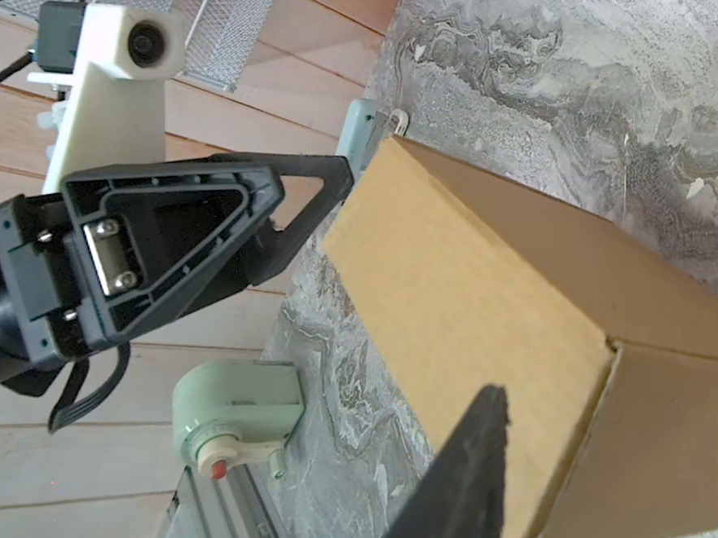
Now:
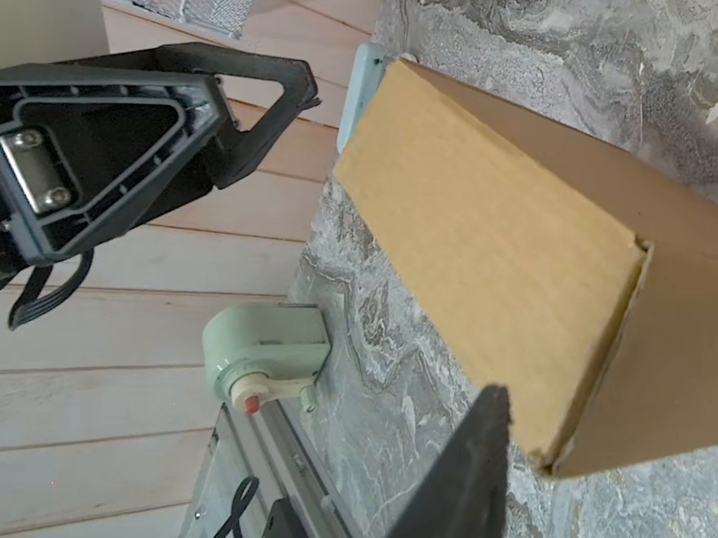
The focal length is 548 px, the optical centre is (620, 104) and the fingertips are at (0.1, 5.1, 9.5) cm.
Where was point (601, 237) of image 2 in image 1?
[575, 336]
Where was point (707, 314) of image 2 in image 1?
[676, 409]
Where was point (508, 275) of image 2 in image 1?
[486, 366]
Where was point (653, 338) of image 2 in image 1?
[623, 433]
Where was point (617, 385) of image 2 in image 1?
[586, 480]
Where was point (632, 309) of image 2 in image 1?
[600, 409]
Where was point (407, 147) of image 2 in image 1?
[395, 228]
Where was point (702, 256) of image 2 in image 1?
[671, 353]
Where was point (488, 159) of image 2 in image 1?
[473, 247]
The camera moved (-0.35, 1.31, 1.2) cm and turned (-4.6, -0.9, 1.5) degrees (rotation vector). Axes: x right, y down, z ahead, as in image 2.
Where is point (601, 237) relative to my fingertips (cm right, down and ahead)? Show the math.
In image 1: (575, 336)
Lens distortion: small, but non-square pixels can throw off triangulation
Depth by eye ≈ 12.4 cm
Right of the camera ≈ -0.4 cm
Down from the camera ≈ 2.8 cm
Offset = (right, down, depth) - fingertips = (-0.4, 2.8, 12.4) - (0.1, 5.1, 9.5) = (-0.5, -2.3, 2.9) cm
Between the fingers? no
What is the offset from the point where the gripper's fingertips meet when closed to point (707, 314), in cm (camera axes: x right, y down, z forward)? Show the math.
In image 1: (676, 409)
Lens distortion: small, but non-square pixels can throw off triangulation
Depth by eye ≈ 13.6 cm
Right of the camera ≈ 2.2 cm
Down from the camera ≈ 4.9 cm
Offset = (right, down, depth) - fingertips = (2.2, 4.9, 13.6) - (0.1, 5.1, 9.5) = (2.1, -0.2, 4.1) cm
Between the fingers? no
